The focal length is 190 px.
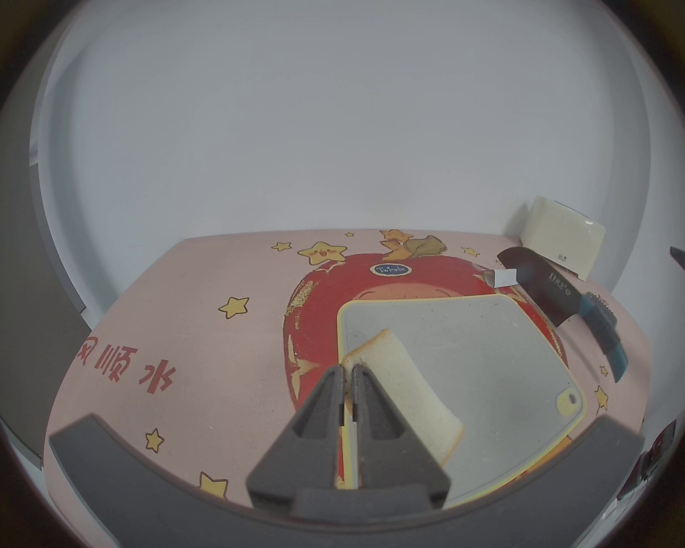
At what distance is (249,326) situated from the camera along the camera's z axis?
0.811ft

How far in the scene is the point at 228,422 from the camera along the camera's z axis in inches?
5.13

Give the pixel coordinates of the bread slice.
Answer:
(410,399)

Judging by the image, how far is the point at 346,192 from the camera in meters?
0.391

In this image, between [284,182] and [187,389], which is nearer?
[187,389]

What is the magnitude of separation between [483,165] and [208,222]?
0.717 metres

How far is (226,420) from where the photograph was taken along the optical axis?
13.1cm

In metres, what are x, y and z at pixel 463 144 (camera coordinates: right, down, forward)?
(0.301, -0.319, 0.355)

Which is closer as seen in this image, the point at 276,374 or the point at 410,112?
the point at 276,374

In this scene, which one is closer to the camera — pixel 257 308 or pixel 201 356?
pixel 201 356

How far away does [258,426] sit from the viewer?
5.33 inches

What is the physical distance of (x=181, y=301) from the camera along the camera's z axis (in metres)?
0.262

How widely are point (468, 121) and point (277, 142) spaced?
46.2cm

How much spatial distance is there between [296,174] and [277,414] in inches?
16.03

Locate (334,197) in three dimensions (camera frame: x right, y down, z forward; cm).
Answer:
(-1.6, -16.7, 39.3)

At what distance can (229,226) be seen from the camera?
38.9 centimetres

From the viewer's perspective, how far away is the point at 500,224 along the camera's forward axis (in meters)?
0.470

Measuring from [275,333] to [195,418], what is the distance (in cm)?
14.5
